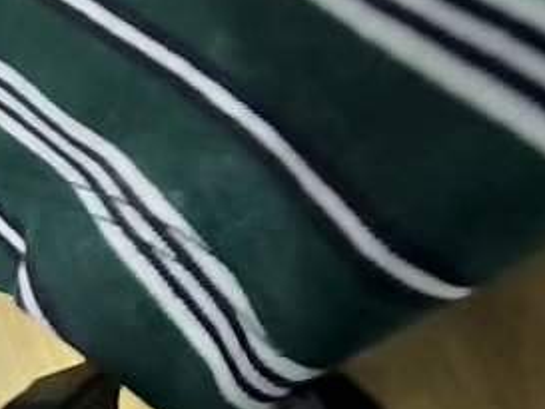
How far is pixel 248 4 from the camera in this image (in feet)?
0.244

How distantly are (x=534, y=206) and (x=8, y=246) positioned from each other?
0.239 feet

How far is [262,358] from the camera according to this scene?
0.072 m

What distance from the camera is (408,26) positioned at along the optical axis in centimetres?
7.4

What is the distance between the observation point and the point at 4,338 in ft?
0.485

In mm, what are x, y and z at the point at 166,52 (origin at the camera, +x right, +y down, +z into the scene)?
(-13, -18, 76)

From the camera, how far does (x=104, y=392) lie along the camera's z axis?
70mm

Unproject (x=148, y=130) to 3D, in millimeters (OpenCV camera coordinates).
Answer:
(-16, -10, 79)

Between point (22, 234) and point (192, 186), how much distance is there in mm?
29

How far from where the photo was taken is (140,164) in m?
0.079

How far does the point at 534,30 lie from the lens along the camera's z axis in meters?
0.071

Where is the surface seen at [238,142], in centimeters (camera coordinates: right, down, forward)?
(-0.4, -0.7, 7.7)

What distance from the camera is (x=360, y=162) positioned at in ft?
0.238

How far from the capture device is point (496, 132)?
7.2cm

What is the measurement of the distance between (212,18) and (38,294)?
0.144 feet

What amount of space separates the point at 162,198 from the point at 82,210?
12mm

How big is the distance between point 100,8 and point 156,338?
1.67 inches

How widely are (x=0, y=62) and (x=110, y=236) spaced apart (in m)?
0.034
